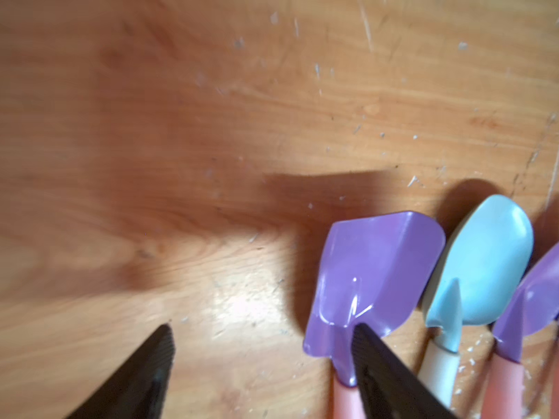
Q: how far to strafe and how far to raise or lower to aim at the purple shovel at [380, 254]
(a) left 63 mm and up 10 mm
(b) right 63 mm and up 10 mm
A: b
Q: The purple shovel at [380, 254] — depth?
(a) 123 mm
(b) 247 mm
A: a
